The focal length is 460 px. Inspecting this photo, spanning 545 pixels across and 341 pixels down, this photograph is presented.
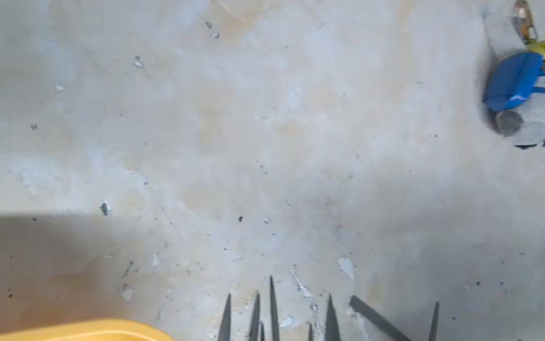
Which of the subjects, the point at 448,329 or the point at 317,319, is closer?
the point at 317,319

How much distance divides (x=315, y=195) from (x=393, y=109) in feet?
0.340

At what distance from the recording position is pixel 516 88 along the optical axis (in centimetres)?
40.8

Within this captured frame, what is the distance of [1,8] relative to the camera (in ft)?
0.799

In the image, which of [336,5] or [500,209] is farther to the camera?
[500,209]

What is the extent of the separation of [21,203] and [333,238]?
203mm

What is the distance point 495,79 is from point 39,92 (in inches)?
14.83

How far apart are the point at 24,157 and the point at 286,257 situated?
168mm

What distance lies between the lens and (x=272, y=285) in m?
0.300

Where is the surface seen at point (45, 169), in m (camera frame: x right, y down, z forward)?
(-0.120, 0.001, 0.241)

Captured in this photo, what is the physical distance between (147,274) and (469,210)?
297 mm

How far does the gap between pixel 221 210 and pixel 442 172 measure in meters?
0.213

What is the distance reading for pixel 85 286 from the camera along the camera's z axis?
241mm

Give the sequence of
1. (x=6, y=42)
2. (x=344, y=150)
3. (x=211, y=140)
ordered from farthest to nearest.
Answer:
(x=344, y=150)
(x=211, y=140)
(x=6, y=42)

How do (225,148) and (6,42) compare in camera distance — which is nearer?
(6,42)

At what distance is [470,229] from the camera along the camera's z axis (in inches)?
16.28

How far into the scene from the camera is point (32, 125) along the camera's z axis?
0.242 m

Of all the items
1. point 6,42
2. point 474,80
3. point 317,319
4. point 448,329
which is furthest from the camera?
point 474,80

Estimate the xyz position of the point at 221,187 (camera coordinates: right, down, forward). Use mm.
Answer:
(-33, 12, 292)

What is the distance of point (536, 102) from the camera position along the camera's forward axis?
1.324ft

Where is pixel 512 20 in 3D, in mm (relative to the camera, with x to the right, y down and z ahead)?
(231, -131, 475)

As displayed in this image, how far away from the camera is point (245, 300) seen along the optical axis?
0.289m

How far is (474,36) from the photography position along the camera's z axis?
447mm
